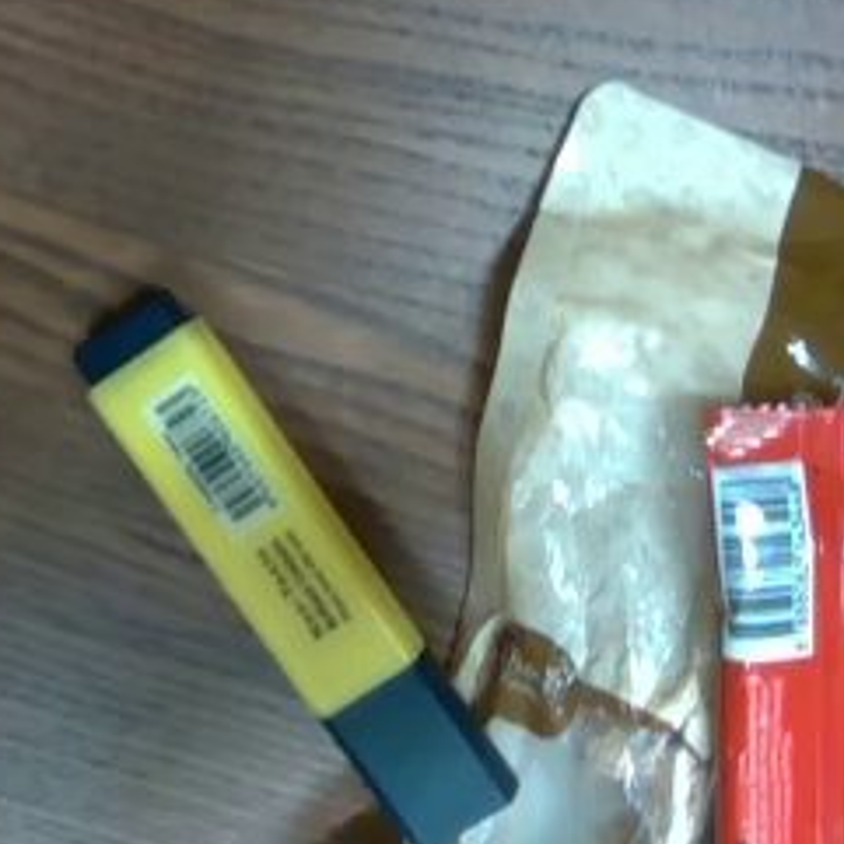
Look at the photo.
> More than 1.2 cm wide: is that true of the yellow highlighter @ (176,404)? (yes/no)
Yes.
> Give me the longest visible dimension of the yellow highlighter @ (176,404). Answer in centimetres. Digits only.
11.6
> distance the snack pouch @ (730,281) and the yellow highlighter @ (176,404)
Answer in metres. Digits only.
0.101
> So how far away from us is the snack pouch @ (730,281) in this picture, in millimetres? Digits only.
203
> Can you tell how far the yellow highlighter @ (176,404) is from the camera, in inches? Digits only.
8.0
